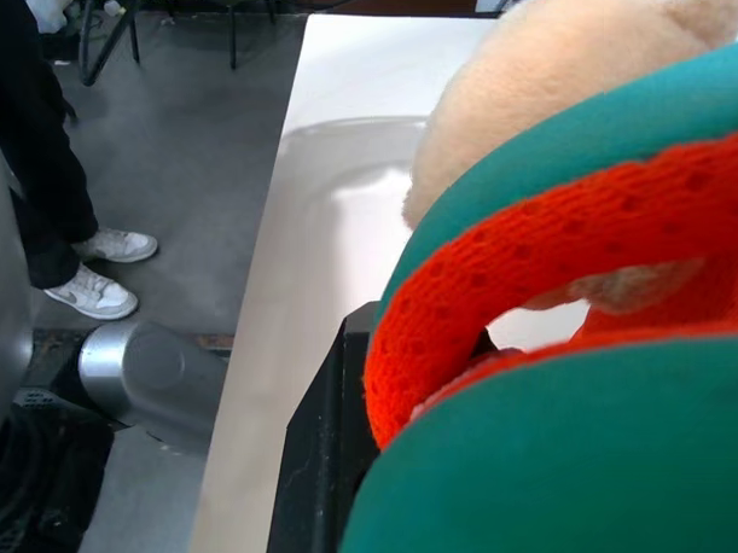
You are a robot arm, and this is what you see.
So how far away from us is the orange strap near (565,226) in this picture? Close to 2.0in.
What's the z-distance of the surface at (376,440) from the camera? Depth: 2.4in.
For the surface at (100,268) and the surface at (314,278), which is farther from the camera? It's the surface at (100,268).
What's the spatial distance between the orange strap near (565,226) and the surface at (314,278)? Just about 10.3in.
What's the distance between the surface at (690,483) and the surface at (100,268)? Close to 47.6in.
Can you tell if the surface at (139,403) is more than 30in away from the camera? no
